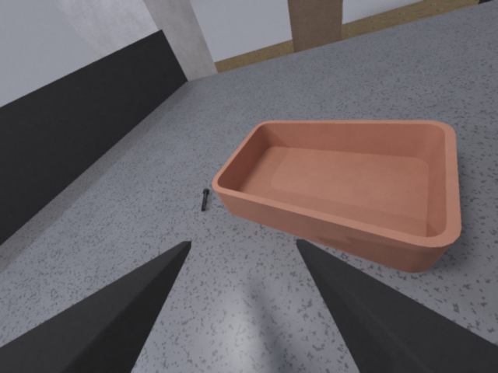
Query: fingertips to the tray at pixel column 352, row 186 under 70 mm? (yes/no)
Result: no
Query: What's the distance from my viewpoint to the spot at pixel column 483, row 81? A rough figure will do.
Result: about 277 mm
Query: How far should the hand move laterally to line up with the bolt? A rough figure will do.
Result: left 57 mm
Query: How far forward until the jaws are level with the bolt? A rough figure will do.
Result: about 148 mm
Query: Where do I need to move, side to side and up and down, to be pointing at the spot at pixel column 483, row 81? A rough figure will do.
Result: right 344 mm, up 176 mm
Query: How far should you strafe to line up with the spot at pixel column 355, row 143? A rough figure will do.
Result: right 143 mm
Query: displacement to the spot at pixel column 219, row 133, fingertip origin, gripper axes
A rough figure will do.
Result: left 53 mm, up 123 mm, forward 296 mm
